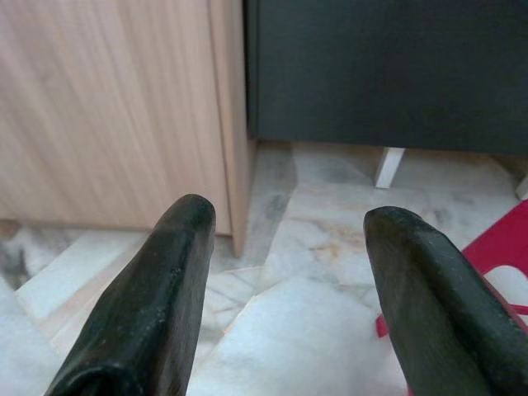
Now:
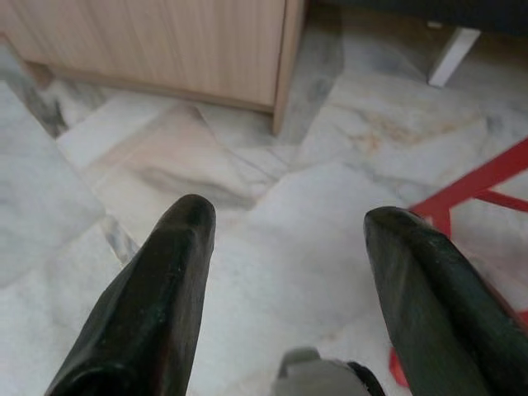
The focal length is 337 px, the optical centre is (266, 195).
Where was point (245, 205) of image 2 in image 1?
[213, 337]
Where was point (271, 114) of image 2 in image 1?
[230, 237]
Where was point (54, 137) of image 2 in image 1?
[15, 288]
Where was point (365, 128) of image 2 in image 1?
[323, 237]
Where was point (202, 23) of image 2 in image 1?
[153, 176]
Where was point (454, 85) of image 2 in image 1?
[399, 184]
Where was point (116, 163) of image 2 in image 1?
[79, 309]
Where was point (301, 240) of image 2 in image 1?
[273, 369]
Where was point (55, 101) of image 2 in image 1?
[20, 249]
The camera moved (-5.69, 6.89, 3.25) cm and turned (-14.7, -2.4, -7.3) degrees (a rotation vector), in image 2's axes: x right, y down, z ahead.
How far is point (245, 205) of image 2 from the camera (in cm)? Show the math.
Match in image 1: (213, 337)
Lens distortion: small
Corrected for the turn = (213, 337) rotated by (14.7, 2.4, 7.3) degrees = (219, 237)
Shift in y = 237 - 205 = 32 px
Pixels from centre = 237 - 195 = 42 px
Depth = (focal length * move down - pixels from centre * move ahead) / shift = (337 * 6.89 - 42 * 3.25) / 32 = (2321.93 - 136.5) / 32 = 2185.43 / 32 = 68.3 cm
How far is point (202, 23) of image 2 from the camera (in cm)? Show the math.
Match in image 1: (153, 176)
Lens distortion: small
Corrected for the turn = (153, 176) rotated by (14.7, 2.4, 7.3) degrees = (172, 73)
Shift in y = 73 - 23 = 50 px
Pixels from centre = 73 - 195 = -122 px
Depth = (focal length * move down - pixels from centre * move ahead) / shift = (337 * 6.89 - (-122) * 3.25) / 50 = (2321.93 - (-396.5)) / 50 = 2718.43 / 50 = 54.4 cm
